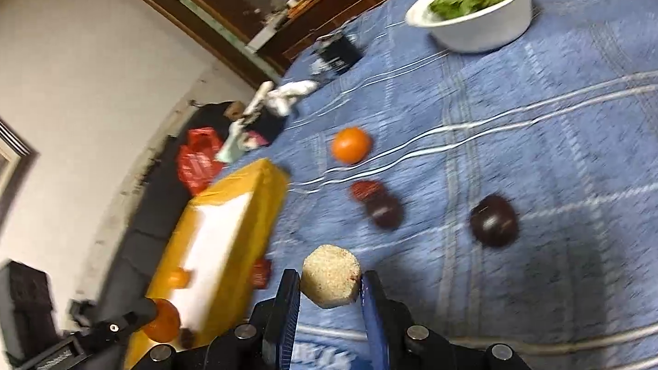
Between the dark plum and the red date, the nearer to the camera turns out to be the dark plum.
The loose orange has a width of 36 millimeters.
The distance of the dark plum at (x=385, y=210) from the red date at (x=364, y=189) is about 34 millimeters.
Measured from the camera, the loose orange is 249 millimeters away.
